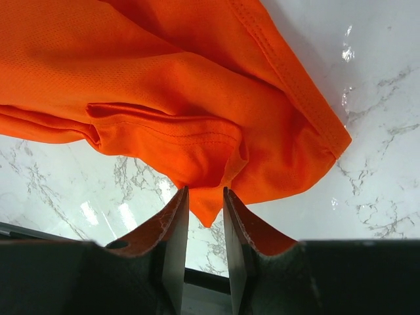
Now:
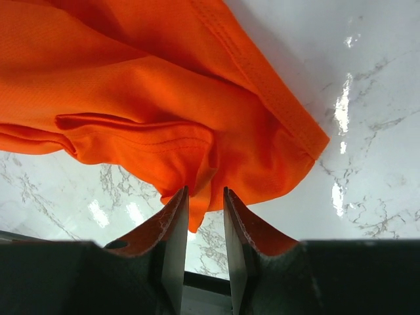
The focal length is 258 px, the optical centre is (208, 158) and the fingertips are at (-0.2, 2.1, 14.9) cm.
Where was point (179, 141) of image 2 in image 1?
[205, 135]
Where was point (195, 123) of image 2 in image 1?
[222, 119]
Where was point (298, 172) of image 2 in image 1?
[319, 170]
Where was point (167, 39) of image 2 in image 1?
[204, 37]
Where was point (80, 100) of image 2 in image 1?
[117, 89]
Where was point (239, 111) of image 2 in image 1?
[268, 109]
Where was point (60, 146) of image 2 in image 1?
[81, 135]
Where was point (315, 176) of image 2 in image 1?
[332, 176]
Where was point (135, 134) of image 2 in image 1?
[165, 126]
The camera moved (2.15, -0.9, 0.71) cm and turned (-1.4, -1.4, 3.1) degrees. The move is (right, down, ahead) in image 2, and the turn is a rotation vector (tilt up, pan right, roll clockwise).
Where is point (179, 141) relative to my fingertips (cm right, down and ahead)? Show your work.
In image 1: (205, 135)
Lens distortion: small
With the camera's turn undone = (205, 135) rotated by (1.4, 1.4, -3.1) degrees = (210, 129)
Parallax in x = 210 - 179 = 31 px
Pixels from centre = 210 - 208 = 2 px
Depth = (focal length * move right - pixels from centre * move ahead) / parallax = (258 * 2.15 - 2 * 0.71) / 31 = (554.7 - 1.42) / 31 = 553.28 / 31 = 17.8 cm
Right of the camera = (x - centre x) * depth / focal length = (179 - 208) * 17.8 / 258 = -2.0 cm
Down from the camera = (y - centre y) * depth / focal length = (141 - 158) * 17.8 / 258 = -1.2 cm
Offset = (right, down, depth) - fingertips = (-2.0, -1.2, 17.8) - (-0.2, 2.1, 14.9) = (-1.8, -3.3, 2.9) cm
Is that point where the fingertips would close? no
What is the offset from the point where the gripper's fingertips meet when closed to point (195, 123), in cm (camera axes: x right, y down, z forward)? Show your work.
In image 1: (222, 119)
Lens distortion: small
With the camera's turn undone = (222, 119) rotated by (1.4, 1.4, -3.1) degrees = (226, 112)
Parallax in x = 226 - 195 = 31 px
Pixels from centre = 226 - 208 = 18 px
Depth = (focal length * move right - pixels from centre * move ahead) / parallax = (258 * 2.15 - 18 * 0.71) / 31 = (554.7 - 12.78) / 31 = 541.92 / 31 = 17.5 cm
Right of the camera = (x - centre x) * depth / focal length = (195 - 208) * 17.5 / 258 = -0.9 cm
Down from the camera = (y - centre y) * depth / focal length = (123 - 158) * 17.5 / 258 = -2.4 cm
Offset = (right, down, depth) - fingertips = (-0.9, -2.4, 17.5) - (-0.2, 2.1, 14.9) = (-0.7, -4.5, 2.6) cm
Is that point where the fingertips would close? no
